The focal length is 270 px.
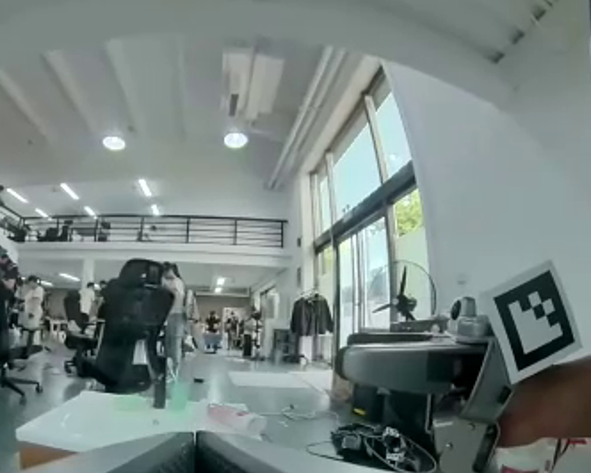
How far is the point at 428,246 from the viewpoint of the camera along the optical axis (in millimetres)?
2998

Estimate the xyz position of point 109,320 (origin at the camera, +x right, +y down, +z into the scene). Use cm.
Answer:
(-107.5, 47.3, 126.9)

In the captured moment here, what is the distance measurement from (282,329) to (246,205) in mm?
3584

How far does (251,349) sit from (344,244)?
387.7cm

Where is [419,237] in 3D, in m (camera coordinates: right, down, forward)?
(1.593, -0.028, 3.647)

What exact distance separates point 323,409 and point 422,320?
147.4 cm

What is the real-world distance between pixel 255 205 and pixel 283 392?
5.66m

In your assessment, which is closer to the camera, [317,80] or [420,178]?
[420,178]

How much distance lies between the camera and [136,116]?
5948mm

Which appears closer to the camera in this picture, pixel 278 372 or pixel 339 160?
pixel 278 372

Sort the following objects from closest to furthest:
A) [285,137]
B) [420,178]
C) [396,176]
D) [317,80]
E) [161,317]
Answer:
1. [161,317]
2. [420,178]
3. [396,176]
4. [317,80]
5. [285,137]

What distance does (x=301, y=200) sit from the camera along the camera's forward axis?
7.11 metres

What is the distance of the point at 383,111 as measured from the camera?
177.96 inches

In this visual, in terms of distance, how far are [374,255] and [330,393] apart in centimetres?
229.4

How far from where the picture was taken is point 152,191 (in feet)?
22.48

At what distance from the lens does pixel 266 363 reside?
5.39 metres

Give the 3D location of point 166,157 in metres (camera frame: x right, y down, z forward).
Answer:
(-3.394, -2.356, 6.991)

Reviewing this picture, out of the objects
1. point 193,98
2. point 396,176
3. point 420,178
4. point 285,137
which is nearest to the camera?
point 420,178

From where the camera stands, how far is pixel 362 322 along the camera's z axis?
179.82 inches

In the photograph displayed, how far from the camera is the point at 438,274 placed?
279.6 centimetres

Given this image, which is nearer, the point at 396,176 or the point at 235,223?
the point at 396,176

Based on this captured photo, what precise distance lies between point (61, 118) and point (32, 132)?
1031mm

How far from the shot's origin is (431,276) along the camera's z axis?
2888mm
